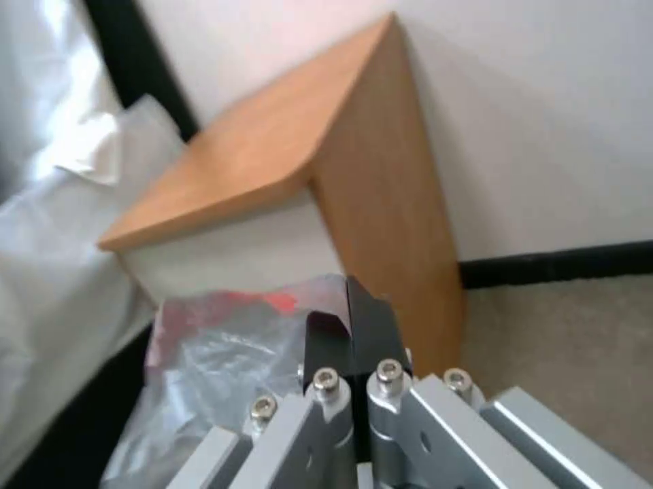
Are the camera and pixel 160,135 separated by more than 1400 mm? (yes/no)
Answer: No
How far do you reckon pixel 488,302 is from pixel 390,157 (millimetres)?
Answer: 374 mm or so.
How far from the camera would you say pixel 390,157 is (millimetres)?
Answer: The depth is 415 mm.
